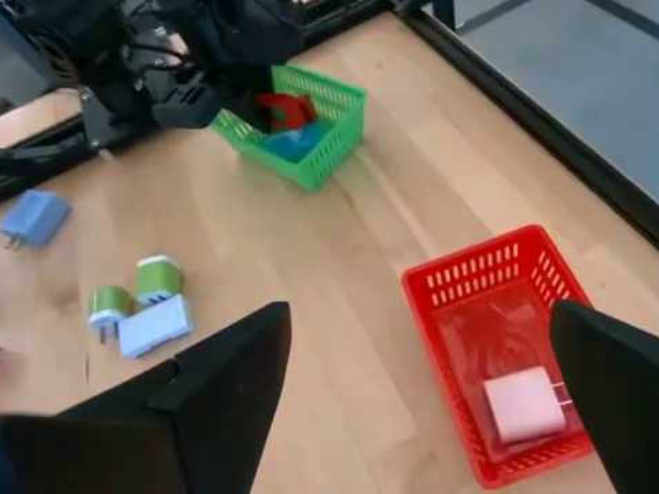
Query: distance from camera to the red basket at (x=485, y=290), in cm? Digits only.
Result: 37.0
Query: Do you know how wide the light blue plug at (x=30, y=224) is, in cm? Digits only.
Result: 7.1
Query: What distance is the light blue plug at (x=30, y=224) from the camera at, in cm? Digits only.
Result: 48.1
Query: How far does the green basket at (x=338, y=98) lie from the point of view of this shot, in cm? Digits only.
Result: 47.6
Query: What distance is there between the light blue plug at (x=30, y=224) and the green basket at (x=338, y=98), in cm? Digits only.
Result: 36.2
